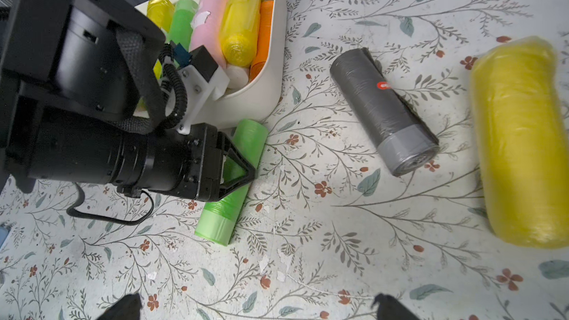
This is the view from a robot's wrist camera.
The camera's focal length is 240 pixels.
Identify whichever of the storage box at pixel x=261, y=93 and the yellow roll at pixel x=523, y=140 lies farther from the camera.
Answer:
The storage box
At what distance from the camera does the grey roll at pixel x=384, y=111 appear?
Answer:
24.4 centimetres
real length of the grey roll at pixel x=384, y=111?
Answer:
14.8 centimetres
